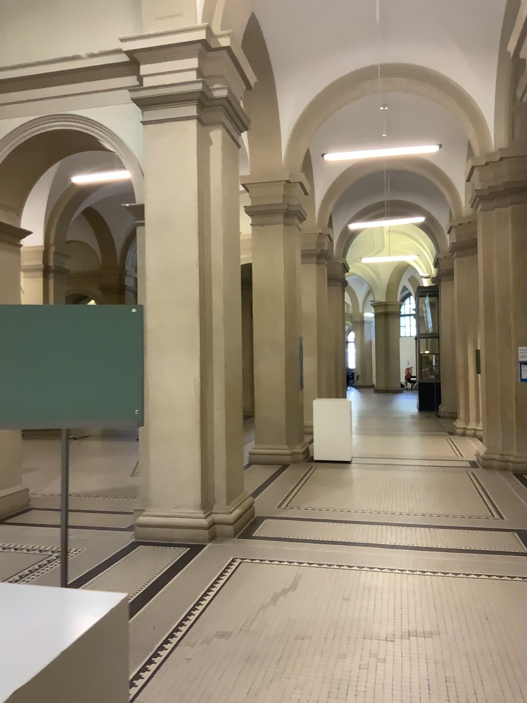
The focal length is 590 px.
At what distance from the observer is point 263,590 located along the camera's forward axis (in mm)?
4105

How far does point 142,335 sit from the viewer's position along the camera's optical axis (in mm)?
2004

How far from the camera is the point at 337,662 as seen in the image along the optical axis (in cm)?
314

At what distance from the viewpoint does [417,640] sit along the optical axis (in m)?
3.38

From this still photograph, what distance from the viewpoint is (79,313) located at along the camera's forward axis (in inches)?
75.9

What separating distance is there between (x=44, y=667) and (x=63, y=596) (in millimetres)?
300

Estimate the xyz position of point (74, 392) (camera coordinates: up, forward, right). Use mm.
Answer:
(-160, 1925, -617)

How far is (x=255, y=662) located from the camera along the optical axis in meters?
3.15

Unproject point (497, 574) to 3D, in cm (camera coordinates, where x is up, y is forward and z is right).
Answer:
(-171, 437, 174)

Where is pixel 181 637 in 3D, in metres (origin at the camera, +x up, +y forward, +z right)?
(-1.71, 3.43, -0.47)

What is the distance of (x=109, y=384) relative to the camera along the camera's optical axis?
1933 millimetres

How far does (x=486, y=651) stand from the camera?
10.7 ft

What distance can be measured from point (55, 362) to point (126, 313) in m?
0.28

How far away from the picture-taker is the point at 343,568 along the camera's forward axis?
14.8 feet
